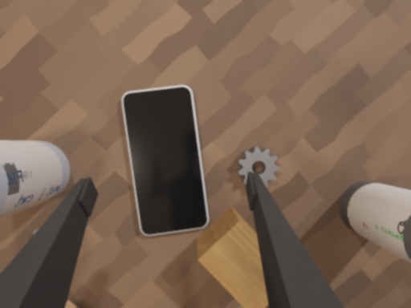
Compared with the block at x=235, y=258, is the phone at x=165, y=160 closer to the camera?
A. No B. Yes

A. No

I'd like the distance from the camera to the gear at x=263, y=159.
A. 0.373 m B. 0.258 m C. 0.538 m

B. 0.258 m

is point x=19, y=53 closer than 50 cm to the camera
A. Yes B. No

A. Yes

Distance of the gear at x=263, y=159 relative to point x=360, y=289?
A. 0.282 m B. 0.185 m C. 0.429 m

B. 0.185 m

